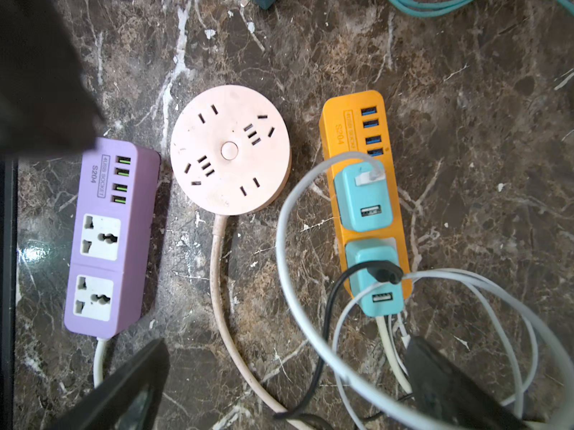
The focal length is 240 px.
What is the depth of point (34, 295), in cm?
24.0
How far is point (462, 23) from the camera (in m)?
0.215
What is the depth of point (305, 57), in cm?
22.2
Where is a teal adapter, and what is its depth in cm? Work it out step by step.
Position in the image: (362, 193)
Opposite edges: (356, 163), (369, 230)
Size in pixels = √((369 − 356)² + (230 − 163)²) = 68 px
Physical size ≈ 4.0 cm
Depth = focal length × physical size / size in pixels = 240 × 4.0 / 68 = 14.1 cm
